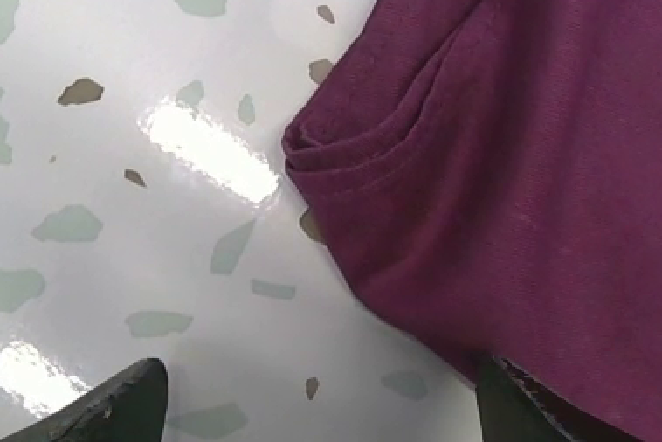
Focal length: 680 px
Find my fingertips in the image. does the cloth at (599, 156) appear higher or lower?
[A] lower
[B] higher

[B]

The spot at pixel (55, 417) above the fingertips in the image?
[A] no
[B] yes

[A]

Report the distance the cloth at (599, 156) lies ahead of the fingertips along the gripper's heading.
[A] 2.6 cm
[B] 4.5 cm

[B]

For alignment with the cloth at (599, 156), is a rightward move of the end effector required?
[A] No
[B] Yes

[B]

